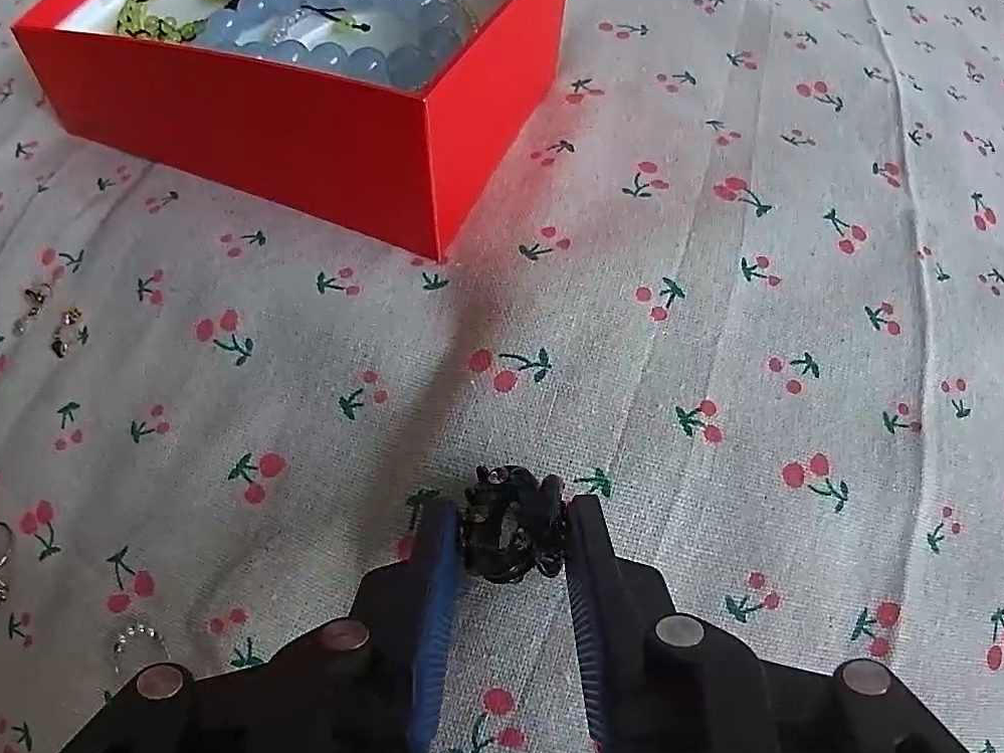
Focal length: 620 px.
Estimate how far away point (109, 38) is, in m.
0.131
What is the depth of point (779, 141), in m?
0.186
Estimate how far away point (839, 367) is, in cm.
14.8
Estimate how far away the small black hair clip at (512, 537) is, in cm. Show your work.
Actual span ≈ 2.5 cm
Opposite edges: (512, 464), (512, 582)
Span in pixels = 582 - 464 = 118 px
Depth = focal length · actual span / span in pixels = 620 · 2.5 / 118 = 13.1 cm
